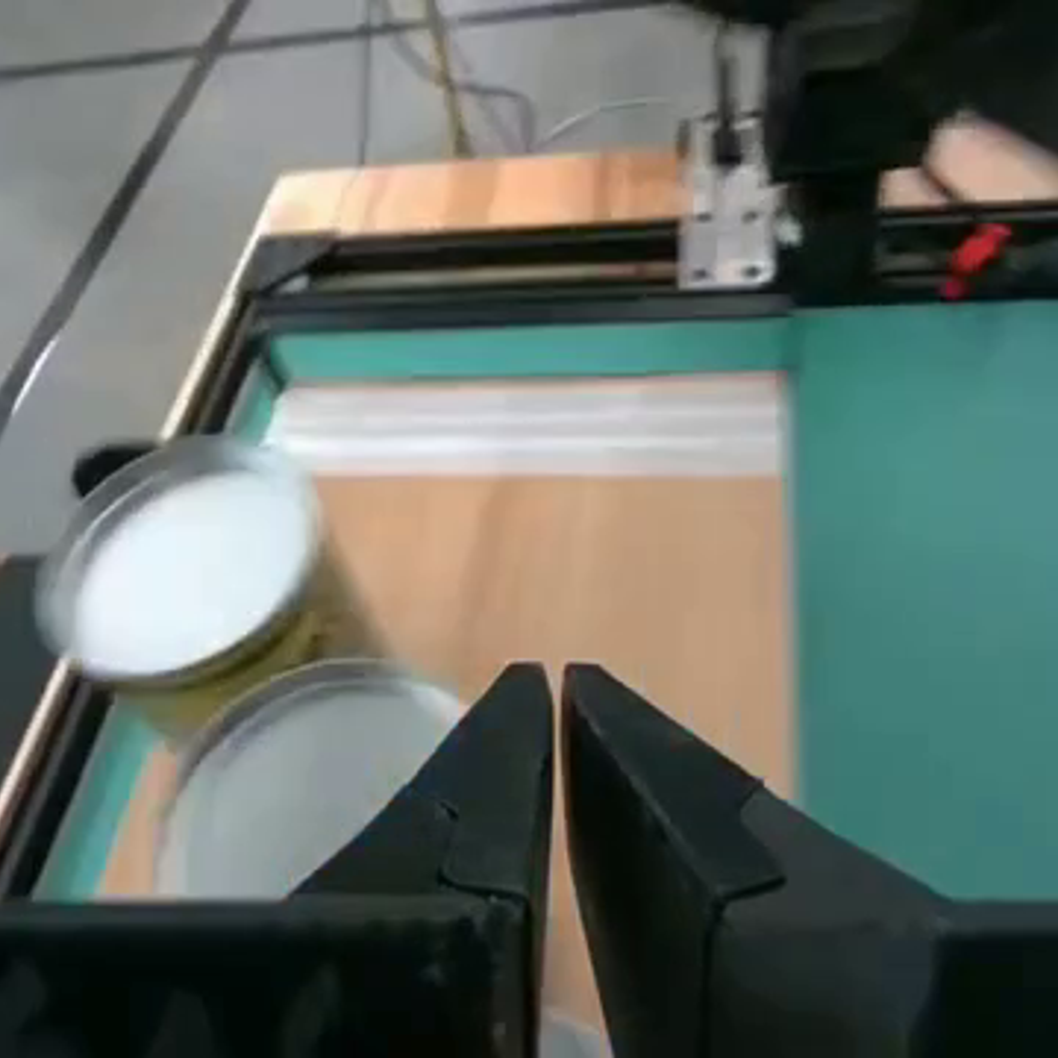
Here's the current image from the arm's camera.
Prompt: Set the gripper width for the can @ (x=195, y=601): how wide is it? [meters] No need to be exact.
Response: Something like 0.07 meters.

